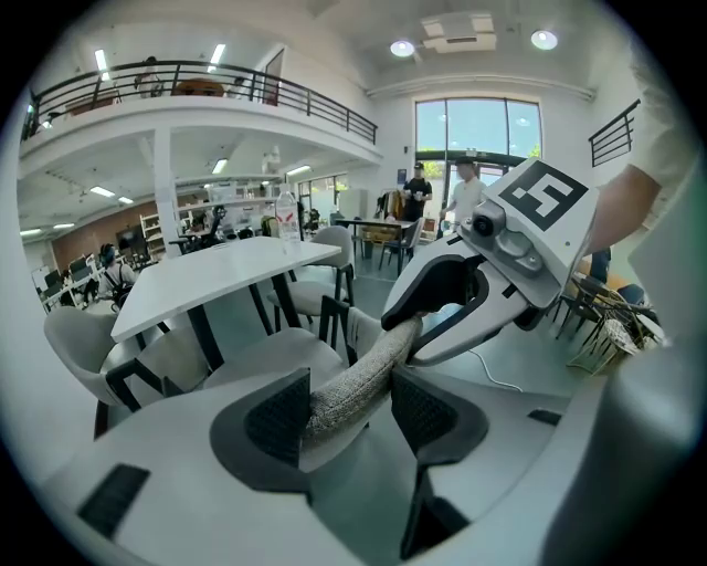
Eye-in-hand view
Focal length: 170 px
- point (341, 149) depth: 10.9 feet
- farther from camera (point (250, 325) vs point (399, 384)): point (250, 325)
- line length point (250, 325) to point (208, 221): 7.1 feet
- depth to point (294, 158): 12.8 feet
